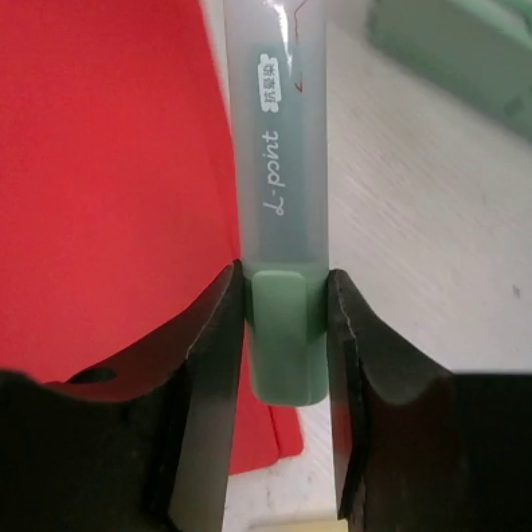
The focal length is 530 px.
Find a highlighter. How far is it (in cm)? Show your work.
Pixel: (278, 161)
Opposite edges: (237, 185), (327, 180)
Size in the image = √((327 - 237)² + (185 - 180)²) = 90 px
True size ≈ 2.2 cm
Depth = focal length × true size / size in the image = 530 × 2.2 / 90 = 13.0 cm
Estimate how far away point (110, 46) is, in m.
0.293
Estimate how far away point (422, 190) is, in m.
0.288
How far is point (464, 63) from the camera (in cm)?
23.5
